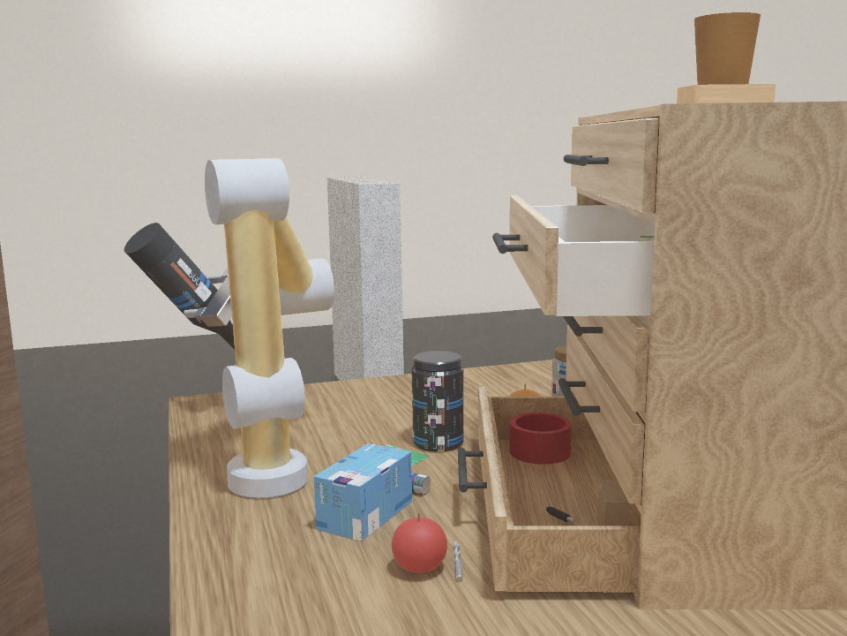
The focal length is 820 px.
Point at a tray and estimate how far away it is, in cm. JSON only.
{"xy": [726, 94], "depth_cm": 88.1}
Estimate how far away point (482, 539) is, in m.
1.012
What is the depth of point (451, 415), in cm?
128.4
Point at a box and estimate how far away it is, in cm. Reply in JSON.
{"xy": [363, 491], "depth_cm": 100.2}
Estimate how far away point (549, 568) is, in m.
0.868
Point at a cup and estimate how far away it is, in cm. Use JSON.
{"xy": [725, 47], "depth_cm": 94.5}
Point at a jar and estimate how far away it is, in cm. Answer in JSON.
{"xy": [438, 401], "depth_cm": 127.3}
